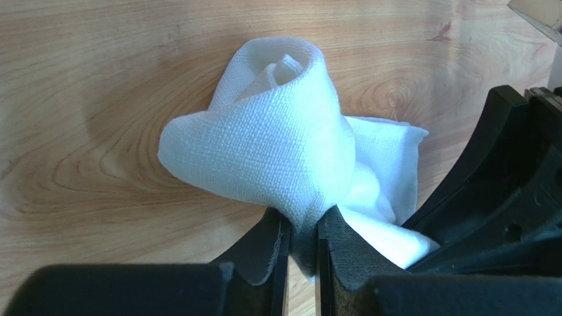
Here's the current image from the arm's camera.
Q: Tell me the distance from the viewpoint to the point at [557, 245].
[A] 0.142 metres [B] 0.067 metres
A: A
Q: How far back from the lens is the white soft cloth napkin located at [281, 136]?
[A] 0.114 metres [B] 0.054 metres [C] 0.025 metres
A: A
Q: Give the depth of the wooden table located at [76, 55] relative to the camera.
[A] 0.115 metres [B] 0.058 metres
A: A
Q: Estimate the depth separation of the point at [488, 28] relative to the point at [12, 75].
[A] 0.703 metres [B] 0.256 metres [C] 0.424 metres [D] 0.154 metres
A: D
Q: Tell me the distance from the camera to the point at [378, 50].
[A] 0.194 metres [B] 0.133 metres
A: A
